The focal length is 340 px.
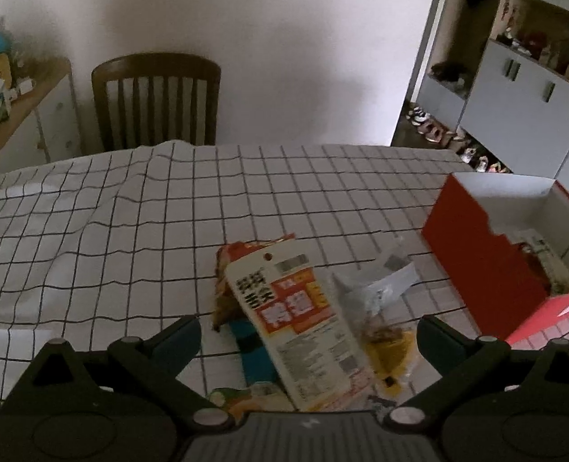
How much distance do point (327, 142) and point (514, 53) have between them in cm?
168.3

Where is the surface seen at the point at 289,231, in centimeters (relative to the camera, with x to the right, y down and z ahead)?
(0.6, 0.0, 42.9)

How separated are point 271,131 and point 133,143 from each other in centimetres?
52.3

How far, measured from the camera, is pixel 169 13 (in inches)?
33.42

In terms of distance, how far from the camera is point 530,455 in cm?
3.5

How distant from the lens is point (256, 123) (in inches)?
47.92

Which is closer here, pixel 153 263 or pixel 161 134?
pixel 153 263

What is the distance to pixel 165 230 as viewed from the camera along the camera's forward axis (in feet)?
1.333

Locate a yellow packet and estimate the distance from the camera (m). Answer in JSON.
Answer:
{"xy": [396, 351], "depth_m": 0.281}

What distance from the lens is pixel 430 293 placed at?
375 millimetres

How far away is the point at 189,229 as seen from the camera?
0.412 meters

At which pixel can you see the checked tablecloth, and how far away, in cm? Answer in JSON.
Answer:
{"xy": [89, 230], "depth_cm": 37.9}

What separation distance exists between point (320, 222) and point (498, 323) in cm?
26.1

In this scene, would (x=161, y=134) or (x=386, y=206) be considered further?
(x=161, y=134)

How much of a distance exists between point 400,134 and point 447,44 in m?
1.084

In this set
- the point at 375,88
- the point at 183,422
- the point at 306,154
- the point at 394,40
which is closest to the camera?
the point at 183,422

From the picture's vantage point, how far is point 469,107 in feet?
7.283

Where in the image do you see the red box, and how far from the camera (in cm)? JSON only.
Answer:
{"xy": [483, 262], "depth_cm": 33.5}

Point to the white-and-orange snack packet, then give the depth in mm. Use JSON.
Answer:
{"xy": [299, 320], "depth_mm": 276}

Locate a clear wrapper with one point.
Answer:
(376, 284)

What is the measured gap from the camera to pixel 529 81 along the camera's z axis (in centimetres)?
161.5

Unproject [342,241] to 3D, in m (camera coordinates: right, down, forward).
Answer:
(0.074, 0.013, 0.425)
